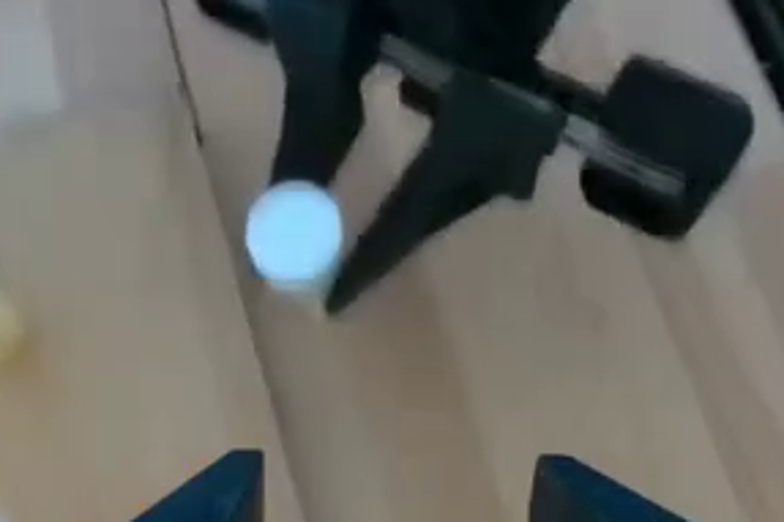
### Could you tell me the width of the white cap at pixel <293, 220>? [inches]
1.0

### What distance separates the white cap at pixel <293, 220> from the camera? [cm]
24.3

